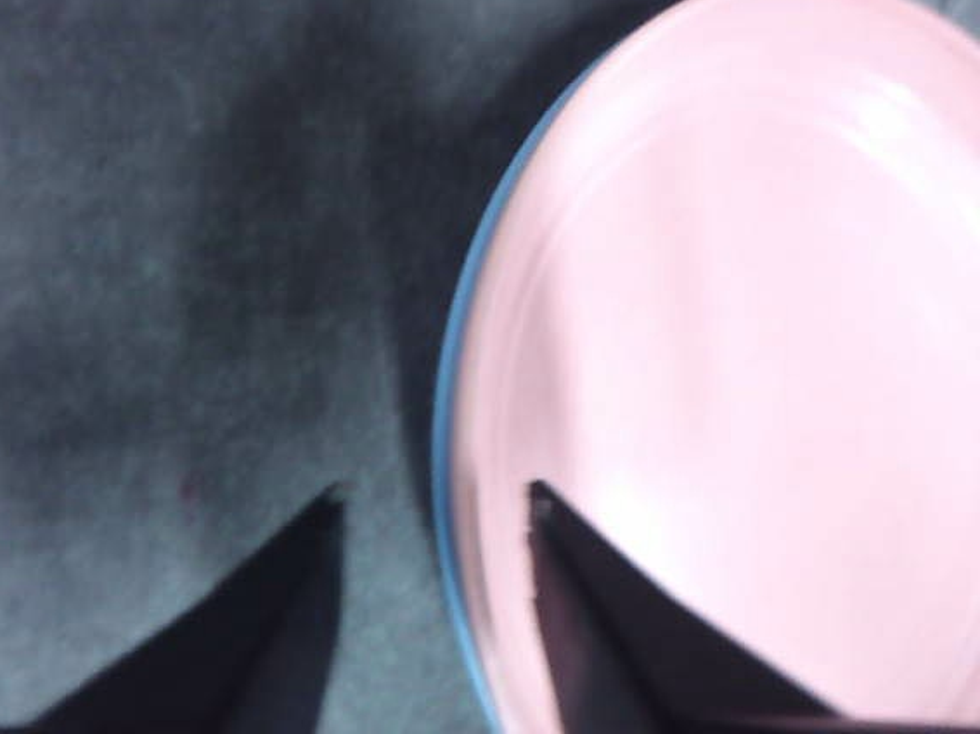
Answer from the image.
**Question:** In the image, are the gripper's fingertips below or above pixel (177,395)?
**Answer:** In the image, the gripper's fingertips are below pixel (177,395).

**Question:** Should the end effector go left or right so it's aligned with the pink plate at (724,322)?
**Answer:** From what I can see, right.

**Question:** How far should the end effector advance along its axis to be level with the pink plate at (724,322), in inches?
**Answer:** It's 2.7 in.

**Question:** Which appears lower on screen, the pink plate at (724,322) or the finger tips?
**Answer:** In the picture, the finger tips appear lower than the pink plate at (724,322).

